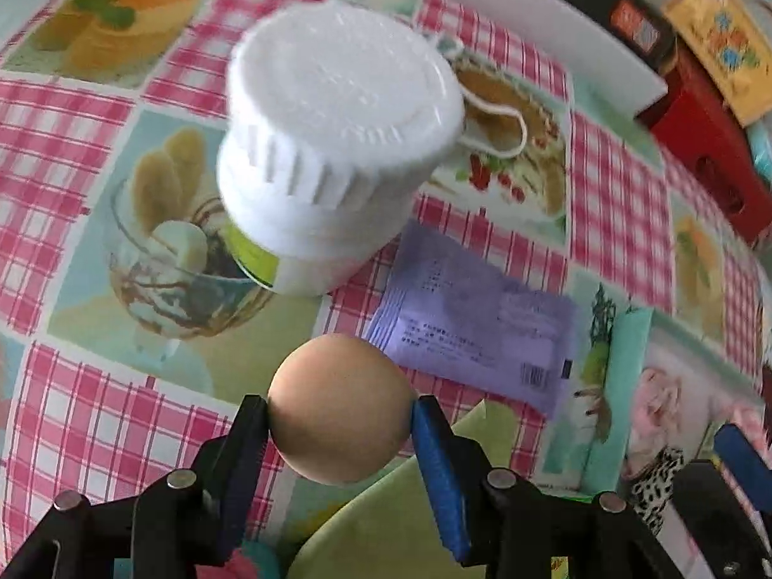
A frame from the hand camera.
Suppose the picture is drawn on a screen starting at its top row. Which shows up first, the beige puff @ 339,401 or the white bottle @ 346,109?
The white bottle.
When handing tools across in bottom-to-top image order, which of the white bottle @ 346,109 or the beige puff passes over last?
The white bottle.
